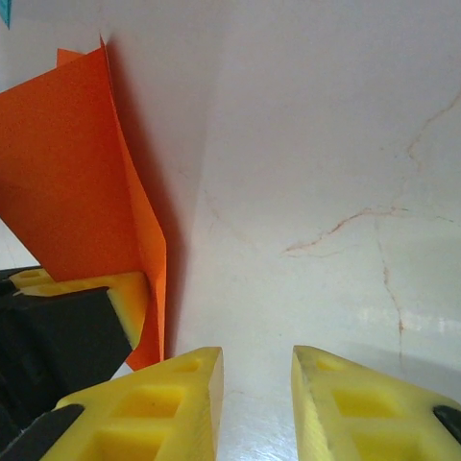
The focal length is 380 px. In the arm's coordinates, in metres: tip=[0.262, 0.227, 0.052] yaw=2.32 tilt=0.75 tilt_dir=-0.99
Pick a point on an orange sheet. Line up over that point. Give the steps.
Orange sheet: at (41, 149)
Spot straight below the gripper: (345, 301)
Offset right in the image ≈ -0.133 m
Offset up in the image ≈ 0.040 m
Image right, in the arm's axes = (cos(yaw), sin(yaw)) = (cos(2.32), sin(2.32)) = (-0.681, 0.732)
Image up, in the arm's axes = (-sin(yaw), cos(yaw)) = (-0.732, -0.681)
Move = offset right × image right + offset up × image up = -0.133 × (-0.681, 0.732) + 0.040 × (-0.732, -0.681) = (0.061, -0.125) m
New position = tip + move = (0.262, 0.227) + (0.061, -0.125) = (0.323, 0.102) m
Distance to move = √(0.061² + (-0.125)²) = 0.139 m
Lined up before the move (within 0.02 m)? 0.139 ≥ 0.02, so no
